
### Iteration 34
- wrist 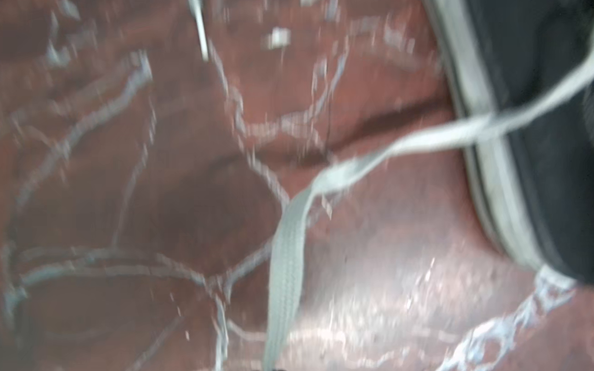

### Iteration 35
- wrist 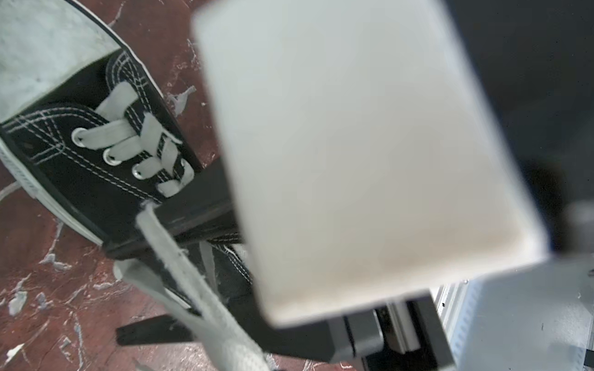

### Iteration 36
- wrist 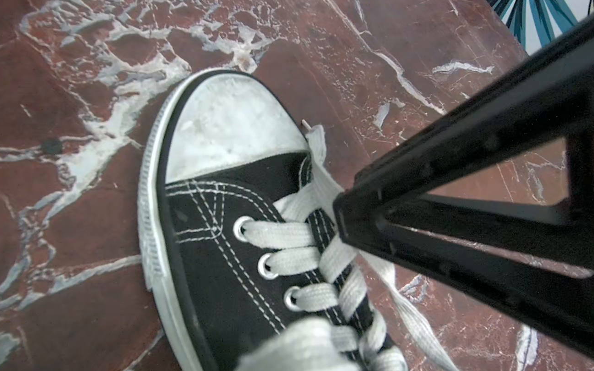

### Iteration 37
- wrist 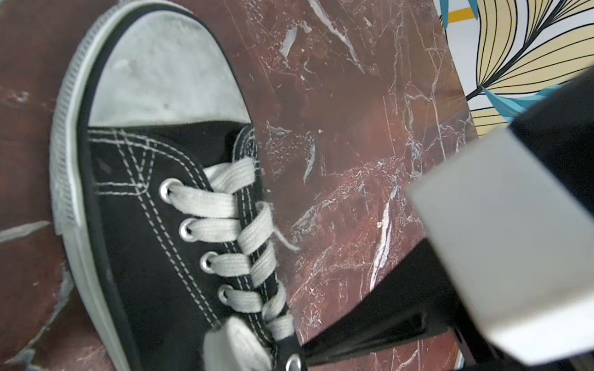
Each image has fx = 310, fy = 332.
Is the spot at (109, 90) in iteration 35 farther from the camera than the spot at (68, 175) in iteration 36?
yes
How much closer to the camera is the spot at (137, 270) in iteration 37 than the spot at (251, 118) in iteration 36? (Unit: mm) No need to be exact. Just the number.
28
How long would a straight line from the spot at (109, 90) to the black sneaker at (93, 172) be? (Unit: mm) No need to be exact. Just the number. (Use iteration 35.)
43
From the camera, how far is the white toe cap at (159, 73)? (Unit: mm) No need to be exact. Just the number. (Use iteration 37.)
117
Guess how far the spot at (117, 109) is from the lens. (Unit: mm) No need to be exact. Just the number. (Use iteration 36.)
152
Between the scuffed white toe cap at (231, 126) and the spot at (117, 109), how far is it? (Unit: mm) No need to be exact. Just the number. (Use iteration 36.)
68
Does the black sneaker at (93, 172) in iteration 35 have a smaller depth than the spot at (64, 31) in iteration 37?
no
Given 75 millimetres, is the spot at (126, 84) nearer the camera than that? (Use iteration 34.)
no
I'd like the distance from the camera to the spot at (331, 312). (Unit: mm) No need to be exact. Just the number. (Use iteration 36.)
115
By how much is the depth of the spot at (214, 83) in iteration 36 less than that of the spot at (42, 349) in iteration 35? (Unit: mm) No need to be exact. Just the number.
25
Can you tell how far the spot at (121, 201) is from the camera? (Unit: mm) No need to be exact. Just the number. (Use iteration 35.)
172
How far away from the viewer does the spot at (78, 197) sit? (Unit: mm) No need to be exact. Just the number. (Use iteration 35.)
160
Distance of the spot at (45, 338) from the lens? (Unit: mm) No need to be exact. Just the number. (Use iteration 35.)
163
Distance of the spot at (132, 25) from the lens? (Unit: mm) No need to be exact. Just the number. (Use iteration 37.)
116
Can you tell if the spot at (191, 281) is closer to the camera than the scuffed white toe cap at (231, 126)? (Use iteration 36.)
yes
